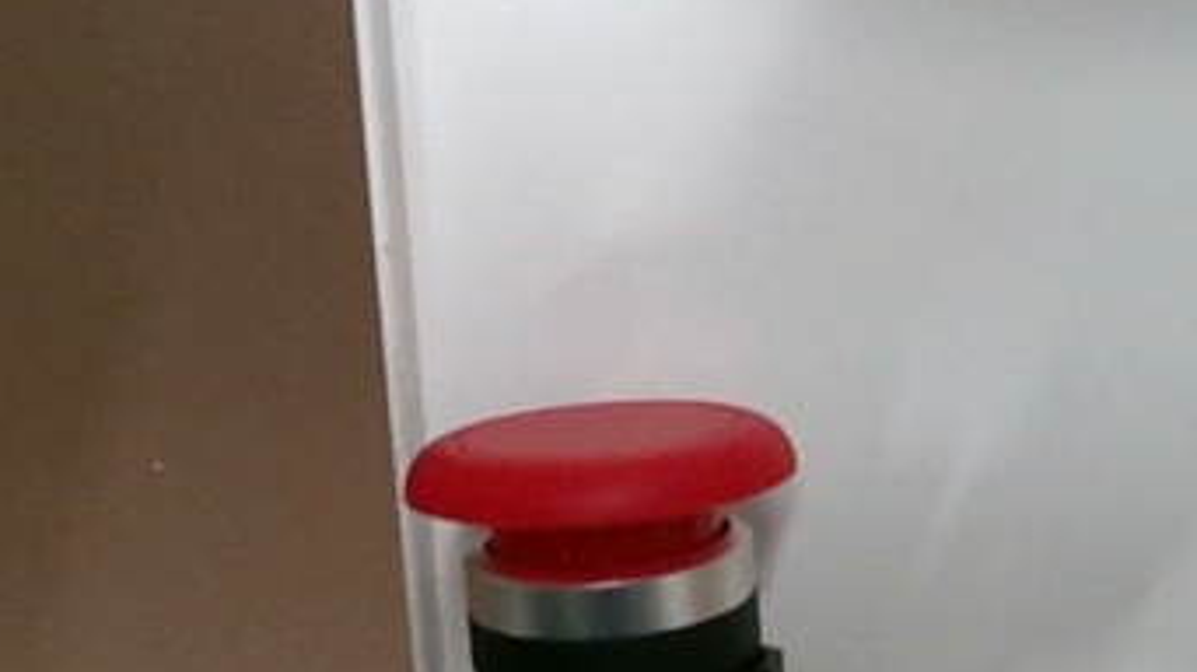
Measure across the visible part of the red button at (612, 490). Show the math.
Physical size ≈ 3.6 cm
Edge pixels: (419, 509), (788, 473)
Size in pixels = √((788 − 419)² + (509 − 473)²) = 371 px
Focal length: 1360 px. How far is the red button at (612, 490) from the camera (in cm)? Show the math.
Depth = focal length × physical size ÷ size in pixels = 1360 × 3.6 ÷ 371 = 13.2 cm
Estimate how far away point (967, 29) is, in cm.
16.9
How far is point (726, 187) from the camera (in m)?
0.173
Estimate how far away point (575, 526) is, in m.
0.126
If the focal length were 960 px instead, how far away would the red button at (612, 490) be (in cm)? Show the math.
Depth = focal length × physical size ÷ size in pixels = 960 × 3.6 ÷ 371 = 9.3 cm
